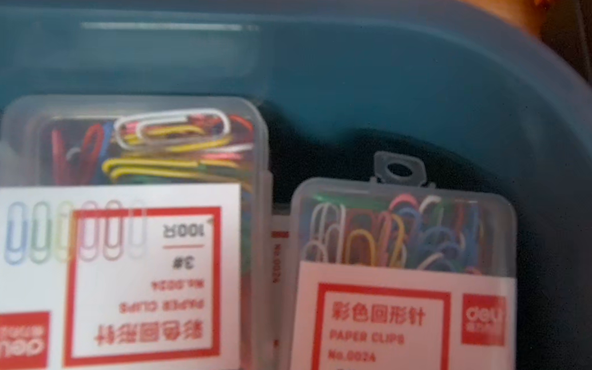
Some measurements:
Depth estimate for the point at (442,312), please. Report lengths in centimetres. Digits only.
7.2
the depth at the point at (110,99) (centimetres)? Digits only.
9.4
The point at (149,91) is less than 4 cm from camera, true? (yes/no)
no
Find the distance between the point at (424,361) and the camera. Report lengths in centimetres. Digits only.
7.1
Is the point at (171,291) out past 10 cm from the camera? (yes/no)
no
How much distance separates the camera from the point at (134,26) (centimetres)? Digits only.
7.7
